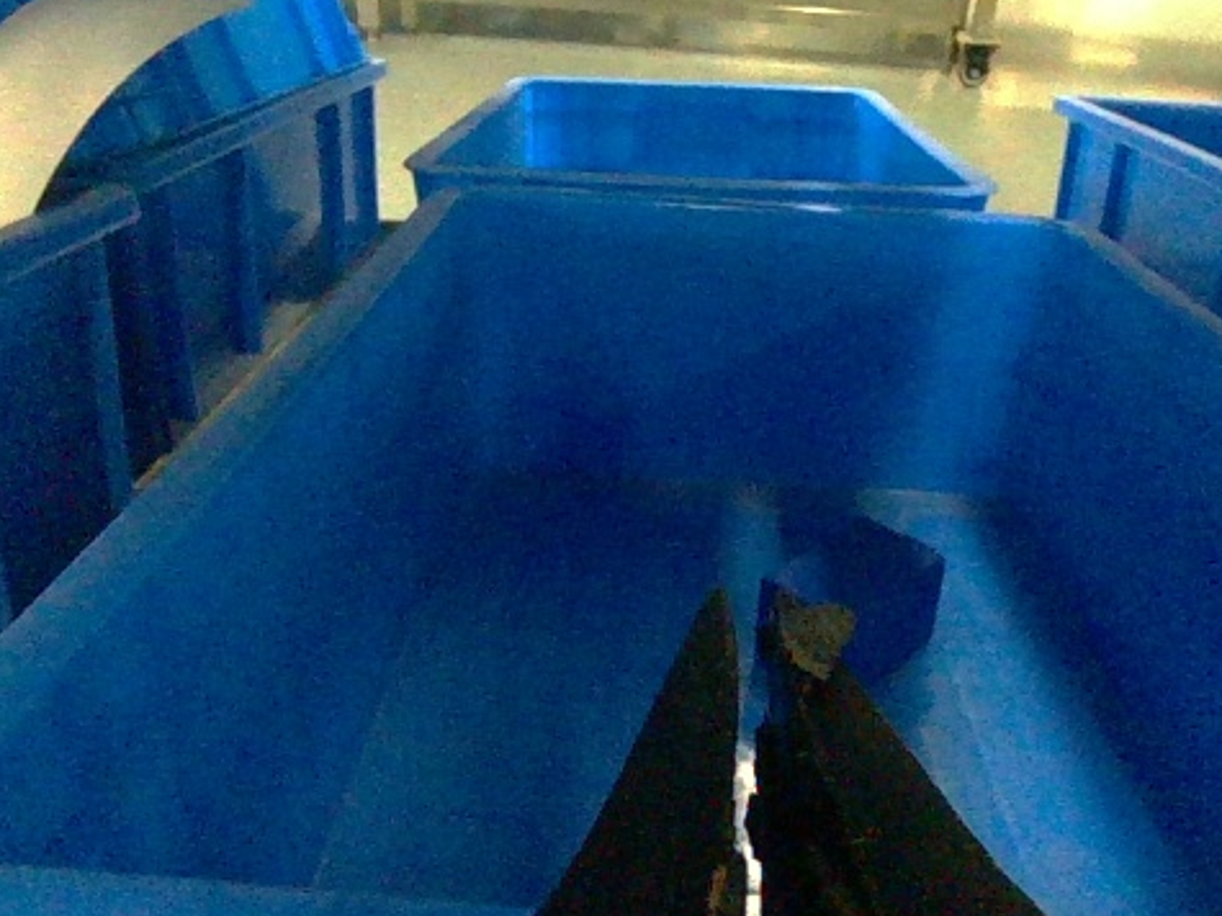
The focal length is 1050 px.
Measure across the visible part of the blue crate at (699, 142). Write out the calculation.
Actual size ≈ 32.3 cm
Edges: (439, 136), (943, 148)
Size in pixels = √((943 − 439)² + (148 − 136)²) = 504 px
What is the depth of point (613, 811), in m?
0.072
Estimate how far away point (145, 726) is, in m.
0.206
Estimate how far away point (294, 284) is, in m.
0.774
